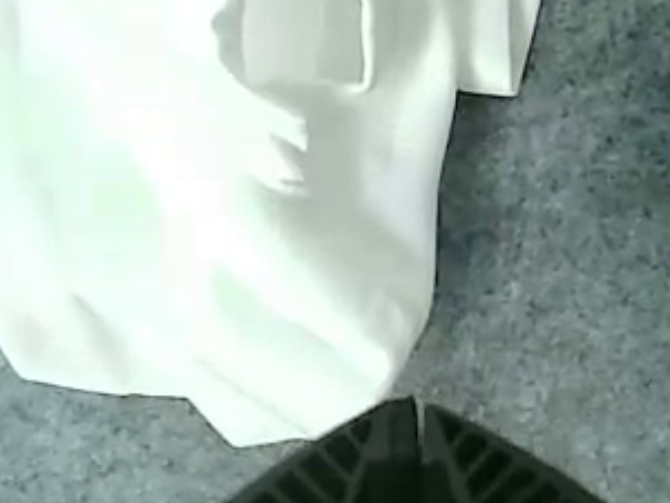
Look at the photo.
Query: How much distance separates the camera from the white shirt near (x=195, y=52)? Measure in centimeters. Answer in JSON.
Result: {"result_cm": 14.3}
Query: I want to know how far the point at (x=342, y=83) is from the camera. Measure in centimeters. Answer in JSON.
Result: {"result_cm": 16.0}
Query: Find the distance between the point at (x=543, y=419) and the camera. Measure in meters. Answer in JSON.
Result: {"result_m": 0.203}
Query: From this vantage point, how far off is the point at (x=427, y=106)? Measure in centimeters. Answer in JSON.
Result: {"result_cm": 17.7}
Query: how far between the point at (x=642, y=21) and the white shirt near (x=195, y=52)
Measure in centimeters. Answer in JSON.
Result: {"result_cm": 9.1}
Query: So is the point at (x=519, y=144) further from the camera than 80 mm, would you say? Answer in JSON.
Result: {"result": true}
